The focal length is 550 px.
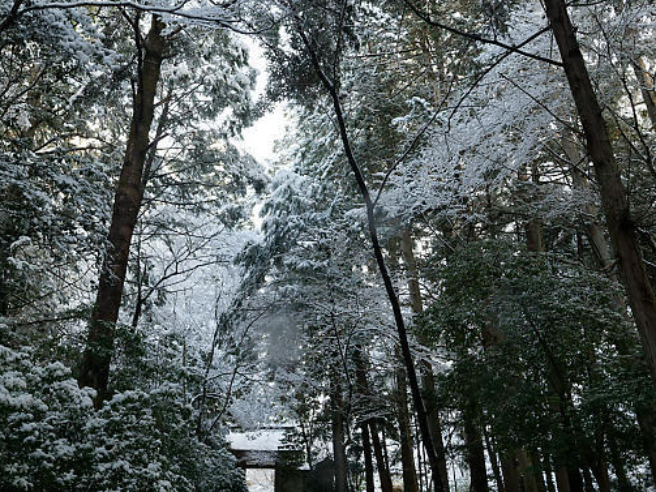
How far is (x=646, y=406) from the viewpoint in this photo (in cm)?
733

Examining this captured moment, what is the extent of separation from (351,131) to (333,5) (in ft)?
26.1

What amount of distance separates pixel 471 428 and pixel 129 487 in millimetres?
8818

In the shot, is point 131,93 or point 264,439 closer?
point 131,93

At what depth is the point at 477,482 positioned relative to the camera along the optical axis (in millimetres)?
15390

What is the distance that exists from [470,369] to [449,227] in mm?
6132

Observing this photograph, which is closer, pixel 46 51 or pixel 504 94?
pixel 46 51

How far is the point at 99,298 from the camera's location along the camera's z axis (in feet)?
24.5

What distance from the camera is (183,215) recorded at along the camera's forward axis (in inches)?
502

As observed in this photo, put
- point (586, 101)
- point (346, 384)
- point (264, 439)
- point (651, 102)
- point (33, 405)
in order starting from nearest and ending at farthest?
point (33, 405) → point (586, 101) → point (651, 102) → point (346, 384) → point (264, 439)

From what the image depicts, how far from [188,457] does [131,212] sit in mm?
3511

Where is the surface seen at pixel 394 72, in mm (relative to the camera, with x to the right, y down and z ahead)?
(1744, -4670, 14837)

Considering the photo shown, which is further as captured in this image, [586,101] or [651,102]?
[651,102]

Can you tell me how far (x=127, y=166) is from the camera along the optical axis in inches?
313

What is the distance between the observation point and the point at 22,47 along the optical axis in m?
6.35

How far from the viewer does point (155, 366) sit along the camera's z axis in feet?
24.1

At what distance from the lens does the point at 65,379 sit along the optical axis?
455 centimetres

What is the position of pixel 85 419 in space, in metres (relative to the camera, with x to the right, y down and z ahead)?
(-2.07, 1.48, 4.54)

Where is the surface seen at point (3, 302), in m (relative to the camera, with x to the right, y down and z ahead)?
(-3.85, 0.67, 6.19)

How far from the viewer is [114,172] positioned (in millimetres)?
9741

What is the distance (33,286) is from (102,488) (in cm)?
426

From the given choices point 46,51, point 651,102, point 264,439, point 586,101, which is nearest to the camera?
point 586,101

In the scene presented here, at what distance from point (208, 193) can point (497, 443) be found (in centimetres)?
715
